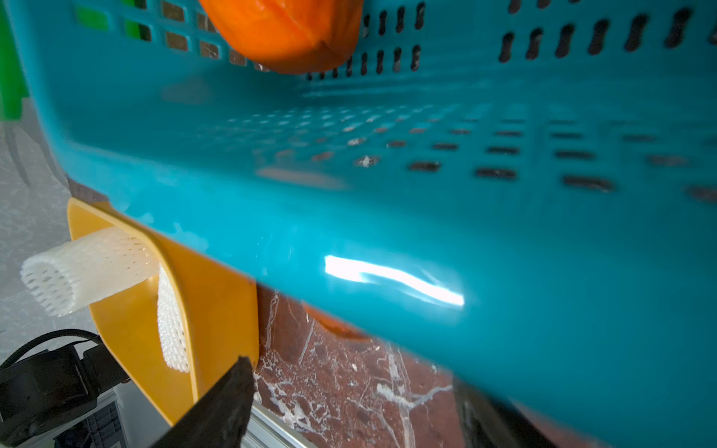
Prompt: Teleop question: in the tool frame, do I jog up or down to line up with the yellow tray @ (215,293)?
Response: Go down.

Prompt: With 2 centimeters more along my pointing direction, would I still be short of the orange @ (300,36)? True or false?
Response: True

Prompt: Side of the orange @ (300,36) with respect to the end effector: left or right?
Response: I'm going with left.

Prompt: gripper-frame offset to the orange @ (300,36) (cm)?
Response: It's 1.8 centimeters to the left, 10.3 centimeters up and 4.2 centimeters forward in the gripper's frame.

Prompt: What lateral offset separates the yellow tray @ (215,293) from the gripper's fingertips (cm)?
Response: Around 9.5 centimeters to the left.

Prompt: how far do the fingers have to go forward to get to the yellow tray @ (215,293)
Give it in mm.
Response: Approx. 74 millimeters.

